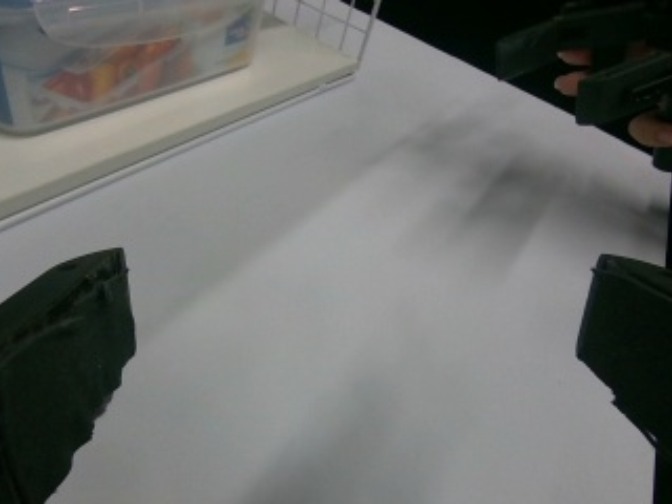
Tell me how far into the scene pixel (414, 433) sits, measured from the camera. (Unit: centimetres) I'd estimate 17.8 centimeters.
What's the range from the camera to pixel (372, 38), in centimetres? Pixel (372, 38) sits about 49.6 centimeters away.
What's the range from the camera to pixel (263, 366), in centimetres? Approximately 18.0 centimeters.
